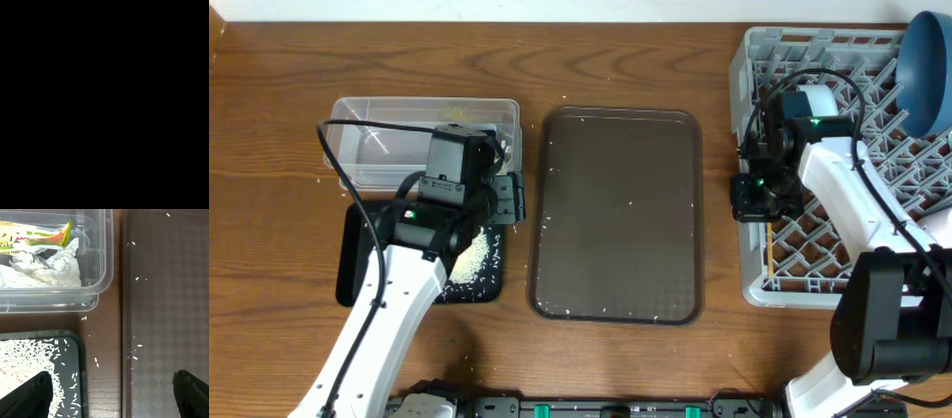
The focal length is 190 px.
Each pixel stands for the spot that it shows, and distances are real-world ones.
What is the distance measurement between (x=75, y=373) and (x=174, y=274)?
0.204 meters

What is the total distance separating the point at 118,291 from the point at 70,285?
0.240ft

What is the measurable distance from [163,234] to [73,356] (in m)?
0.228

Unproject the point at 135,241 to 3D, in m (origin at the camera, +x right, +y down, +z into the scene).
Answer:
(0.046, -0.109, 0.284)

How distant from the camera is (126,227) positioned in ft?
0.938

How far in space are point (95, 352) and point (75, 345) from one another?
28 mm

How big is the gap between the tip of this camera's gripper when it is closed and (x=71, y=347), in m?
0.167

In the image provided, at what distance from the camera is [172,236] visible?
292 mm

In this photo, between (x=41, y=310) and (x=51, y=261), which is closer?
(x=51, y=261)

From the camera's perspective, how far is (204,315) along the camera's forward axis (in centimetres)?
28.0

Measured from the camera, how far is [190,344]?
27.2cm

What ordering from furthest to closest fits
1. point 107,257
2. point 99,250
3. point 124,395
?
point 124,395
point 99,250
point 107,257

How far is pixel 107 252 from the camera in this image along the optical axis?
16.6 cm

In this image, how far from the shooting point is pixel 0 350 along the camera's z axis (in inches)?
9.64

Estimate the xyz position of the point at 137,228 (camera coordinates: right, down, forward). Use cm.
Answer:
(5.1, -13.0, 28.8)

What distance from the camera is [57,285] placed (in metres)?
0.229

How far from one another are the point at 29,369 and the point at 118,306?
14.4cm

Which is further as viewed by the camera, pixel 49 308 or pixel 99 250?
pixel 49 308

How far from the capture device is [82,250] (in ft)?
0.888

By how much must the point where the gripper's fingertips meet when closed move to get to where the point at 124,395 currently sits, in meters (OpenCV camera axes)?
(0.024, 0.077, 0.158)

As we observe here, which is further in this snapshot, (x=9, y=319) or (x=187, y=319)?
(x=187, y=319)

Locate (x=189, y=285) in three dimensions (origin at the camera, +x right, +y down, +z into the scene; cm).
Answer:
(13.1, -4.3, 28.4)

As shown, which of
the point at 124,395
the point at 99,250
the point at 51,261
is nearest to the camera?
the point at 99,250

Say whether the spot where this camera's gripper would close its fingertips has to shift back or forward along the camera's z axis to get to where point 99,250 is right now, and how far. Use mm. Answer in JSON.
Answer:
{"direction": "forward", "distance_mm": 95}

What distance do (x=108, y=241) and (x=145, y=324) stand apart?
0.140 meters

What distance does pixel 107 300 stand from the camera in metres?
0.270

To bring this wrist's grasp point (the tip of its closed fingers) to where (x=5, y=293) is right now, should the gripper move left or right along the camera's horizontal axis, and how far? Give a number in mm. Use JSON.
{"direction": "left", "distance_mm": 85}
